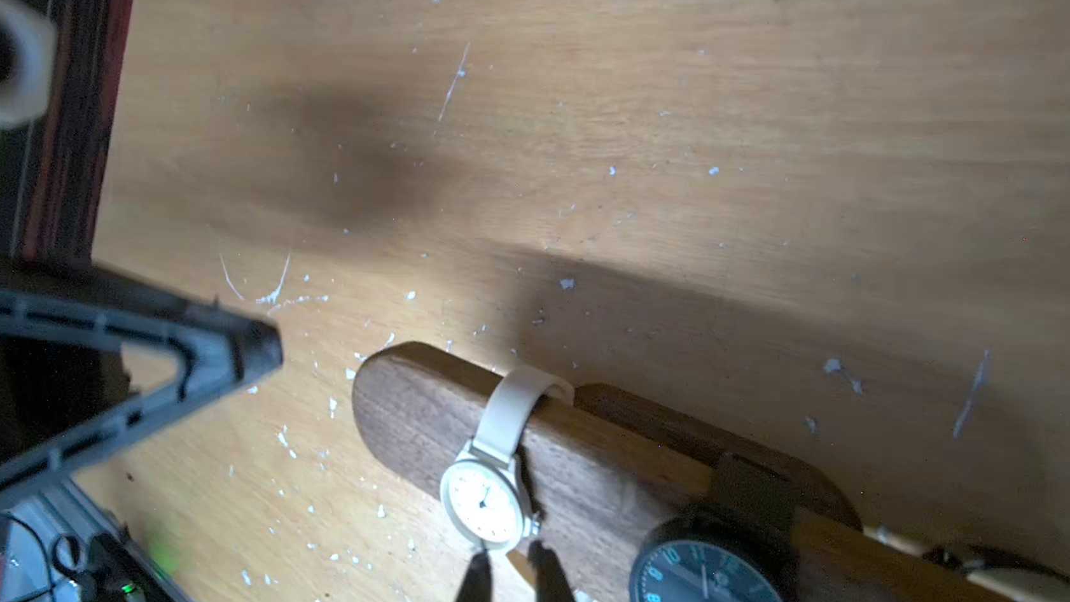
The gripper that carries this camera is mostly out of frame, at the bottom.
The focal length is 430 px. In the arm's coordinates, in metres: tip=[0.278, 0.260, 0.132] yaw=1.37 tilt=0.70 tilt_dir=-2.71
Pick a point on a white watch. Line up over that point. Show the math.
White watch: at (484, 495)
Where the gripper would land: (565, 517)
Error right in the picture: about -0.025 m
Error up in the picture: about 0.005 m
Picture right, in the arm's axes = (cos(yaw), sin(yaw)) = (cos(1.37), sin(1.37)) = (0.199, 0.980)
Picture up, in the arm's axes = (-sin(yaw), cos(yaw)) = (-0.980, 0.199)
Move = error right * picture right + error up * picture up = -0.025 * (0.199, 0.980) + 0.005 * (-0.980, 0.199) = (-0.010, -0.024) m
Target = tip + move = (0.278, 0.260) + (-0.010, -0.024) = (0.268, 0.236) m
Distance to move = sqrt((-0.010)^2 + (-0.024)^2) = 0.026 m
Lined up to begin with (within 0.02 m)? 0.026 >= 0.02, so no
